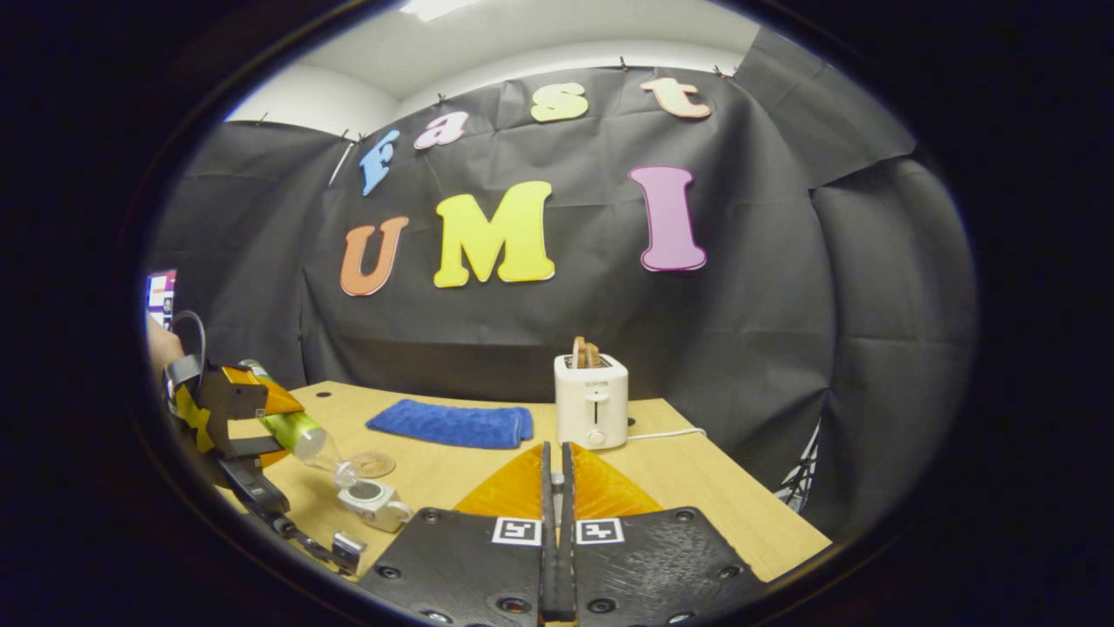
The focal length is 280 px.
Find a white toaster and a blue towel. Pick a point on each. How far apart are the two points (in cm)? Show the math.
White toaster: at (589, 386), depth ≈ 41.0 cm
Blue towel: at (473, 428), depth ≈ 49.1 cm
Gap across the image ≈ 24.7 cm
Depth gap = 49.1 - 41.0 = 8.1 cm
Total distance = √(gap across the image² + depth gap²) = √(24.7² + 8.1²) = 26.0 cm
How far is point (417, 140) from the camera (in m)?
0.771
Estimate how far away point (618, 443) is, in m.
0.418
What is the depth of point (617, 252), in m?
0.599
